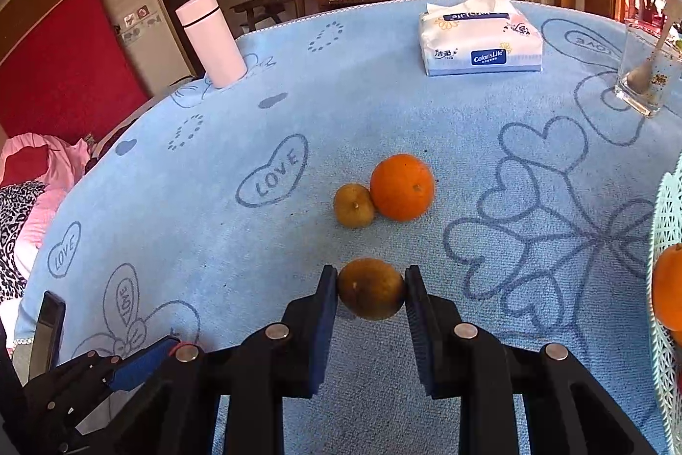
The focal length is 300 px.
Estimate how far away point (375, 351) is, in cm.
14.0
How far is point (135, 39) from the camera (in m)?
2.24
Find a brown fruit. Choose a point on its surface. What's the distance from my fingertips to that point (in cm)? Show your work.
Where the fingertips would meet: at (370, 282), depth ~ 12.9 cm
Brown fruit: at (370, 286), depth ~ 11.2 cm
Ahead = object depth - fingertip depth = 11.2 - 12.9 = -1.7 cm
Right of the fingertips ~ 0.0 cm
Down from the fingertips ~ -0.3 cm
Straight-line distance = sqrt(ahead**2 + right**2 + down**2) = sqrt((-1.7)**2 + 0.0**2 + (-0.3)**2) = 1.7 cm
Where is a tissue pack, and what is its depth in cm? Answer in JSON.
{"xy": [482, 34], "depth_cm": 24.8}
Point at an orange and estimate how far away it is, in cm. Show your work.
Position in the image: (402, 182)
Edge pixels: (392, 156), (412, 218)
Apparent size = sqrt((412 - 392)**2 + (218 - 156)**2) = 65 px
Physical size ~ 3.9 cm
Distance from the camera = focal length * physical size / apparent size = 300 * 3.9 / 65 = 18.0 cm
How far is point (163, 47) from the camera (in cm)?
256.3
